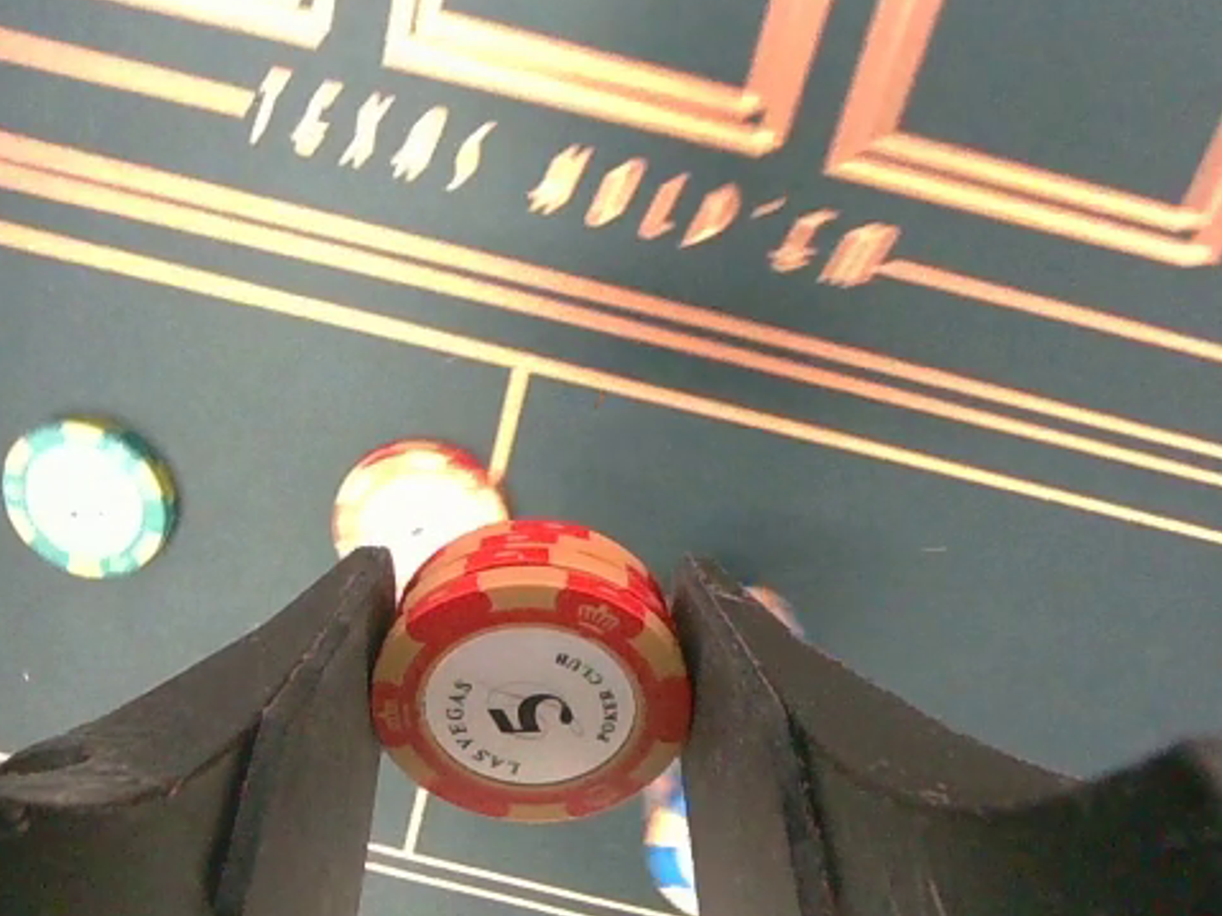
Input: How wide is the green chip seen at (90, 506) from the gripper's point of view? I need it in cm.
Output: 4.2 cm
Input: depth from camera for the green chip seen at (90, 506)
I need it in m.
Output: 0.238 m
